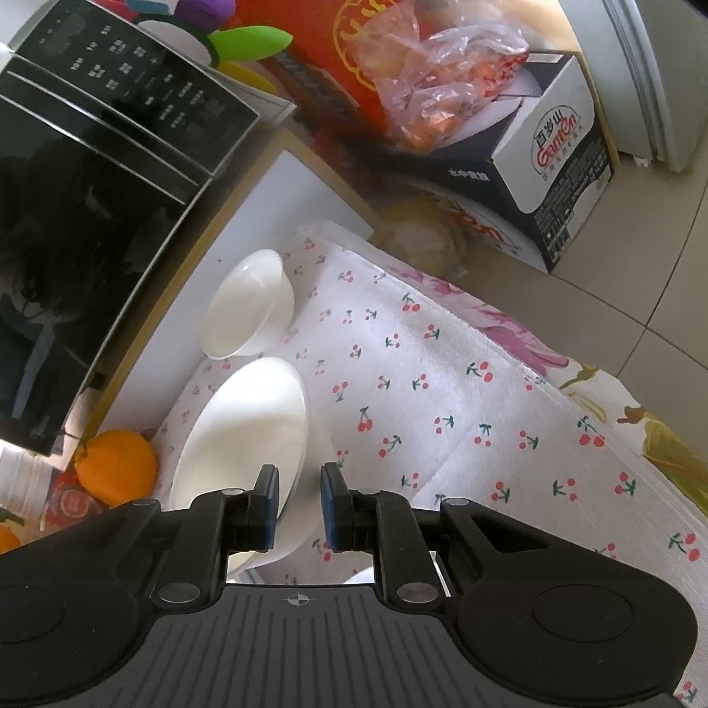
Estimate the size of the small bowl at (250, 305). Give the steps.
Physical span ~ 10.9 cm
Opposite edges: (224, 359), (280, 256)
Apparent span = sqrt((280 - 224)**2 + (359 - 256)**2) = 117 px
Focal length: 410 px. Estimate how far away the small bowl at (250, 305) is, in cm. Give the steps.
Distance from the camera = focal length * physical span / apparent span = 410 * 10.9 / 117 = 38.2 cm
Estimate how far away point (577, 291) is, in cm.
48.5
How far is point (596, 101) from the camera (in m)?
0.371
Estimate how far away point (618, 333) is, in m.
0.423
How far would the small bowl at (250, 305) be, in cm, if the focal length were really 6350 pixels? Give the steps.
Distance from the camera = focal length * physical span / apparent span = 6350 * 10.9 / 117 = 591.6 cm
